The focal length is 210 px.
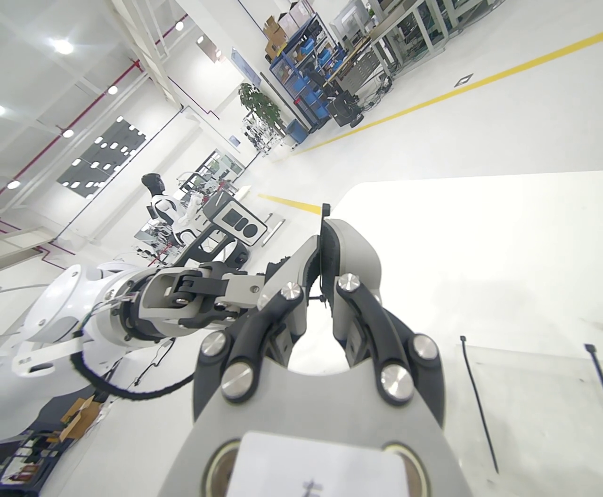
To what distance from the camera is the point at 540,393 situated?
0.17m

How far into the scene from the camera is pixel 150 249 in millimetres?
5031

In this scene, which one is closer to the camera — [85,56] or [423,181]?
[423,181]

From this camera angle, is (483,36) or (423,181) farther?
(483,36)

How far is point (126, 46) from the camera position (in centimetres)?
483.8

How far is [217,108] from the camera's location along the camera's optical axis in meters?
5.79

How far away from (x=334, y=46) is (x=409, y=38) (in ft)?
4.24

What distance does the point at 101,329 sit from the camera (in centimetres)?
17.5

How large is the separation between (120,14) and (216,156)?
2964 mm

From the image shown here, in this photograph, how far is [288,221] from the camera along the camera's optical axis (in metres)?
2.79

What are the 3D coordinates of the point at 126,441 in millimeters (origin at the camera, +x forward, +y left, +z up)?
(2143, 1995, -2150)

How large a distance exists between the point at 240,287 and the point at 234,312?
0.02m

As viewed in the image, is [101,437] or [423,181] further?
[101,437]

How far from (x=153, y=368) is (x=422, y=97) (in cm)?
473.4

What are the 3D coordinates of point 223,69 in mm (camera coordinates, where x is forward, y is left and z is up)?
(5549, 2557, 4318)

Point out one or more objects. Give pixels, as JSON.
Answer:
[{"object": "zip tie", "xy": [322, 271]}]

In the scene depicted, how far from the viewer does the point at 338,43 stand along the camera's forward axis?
3715 mm

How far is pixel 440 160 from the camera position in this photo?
60.33 inches
